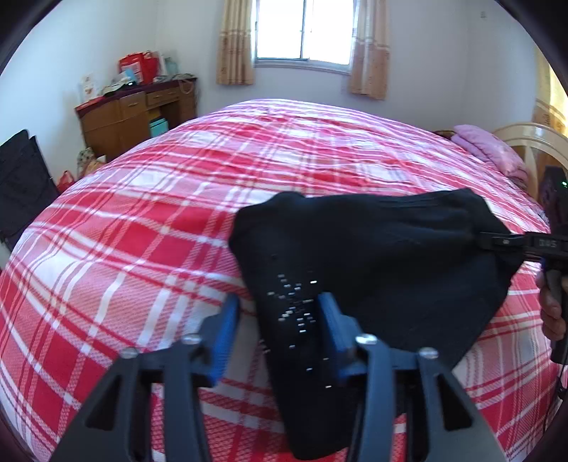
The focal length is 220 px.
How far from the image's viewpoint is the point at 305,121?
0.590 m

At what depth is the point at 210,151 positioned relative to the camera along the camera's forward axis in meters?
0.315

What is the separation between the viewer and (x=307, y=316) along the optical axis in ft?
0.348

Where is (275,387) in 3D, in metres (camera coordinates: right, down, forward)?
(-0.001, 0.073, 0.092)

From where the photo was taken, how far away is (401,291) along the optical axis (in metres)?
0.120

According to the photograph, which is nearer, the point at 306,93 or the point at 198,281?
the point at 198,281

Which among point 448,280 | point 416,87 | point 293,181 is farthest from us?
point 416,87

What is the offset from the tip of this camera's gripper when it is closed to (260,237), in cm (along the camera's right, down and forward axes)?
(-1.0, -3.8, 0.5)

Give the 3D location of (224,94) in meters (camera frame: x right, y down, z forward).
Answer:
(-0.544, -1.532, 1.829)

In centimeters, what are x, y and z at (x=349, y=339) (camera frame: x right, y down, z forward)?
(2.8, 3.8, 7.5)

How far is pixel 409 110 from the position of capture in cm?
155.7

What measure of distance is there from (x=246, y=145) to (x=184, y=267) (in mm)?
280

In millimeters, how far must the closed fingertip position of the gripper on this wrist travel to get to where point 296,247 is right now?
34

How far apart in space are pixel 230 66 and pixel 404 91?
169.1cm

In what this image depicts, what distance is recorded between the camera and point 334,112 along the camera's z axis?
81.1cm

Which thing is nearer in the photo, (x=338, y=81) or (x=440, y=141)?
(x=440, y=141)

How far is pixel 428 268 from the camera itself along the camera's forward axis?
0.411 feet

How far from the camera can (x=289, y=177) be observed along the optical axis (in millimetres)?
279

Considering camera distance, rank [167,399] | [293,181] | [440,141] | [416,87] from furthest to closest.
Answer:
1. [416,87]
2. [440,141]
3. [293,181]
4. [167,399]

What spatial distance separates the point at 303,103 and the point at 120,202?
1.099m

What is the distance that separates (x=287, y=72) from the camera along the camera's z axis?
63.92 inches

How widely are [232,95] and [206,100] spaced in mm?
300

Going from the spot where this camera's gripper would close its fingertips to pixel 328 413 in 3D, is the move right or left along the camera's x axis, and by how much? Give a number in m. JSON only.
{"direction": "right", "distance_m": 0.025}

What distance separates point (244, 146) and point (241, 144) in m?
0.014

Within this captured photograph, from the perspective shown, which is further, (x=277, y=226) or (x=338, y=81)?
(x=338, y=81)

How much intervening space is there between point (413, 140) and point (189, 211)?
0.840 meters

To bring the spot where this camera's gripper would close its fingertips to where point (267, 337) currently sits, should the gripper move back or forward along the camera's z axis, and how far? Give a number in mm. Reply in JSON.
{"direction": "back", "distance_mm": 28}
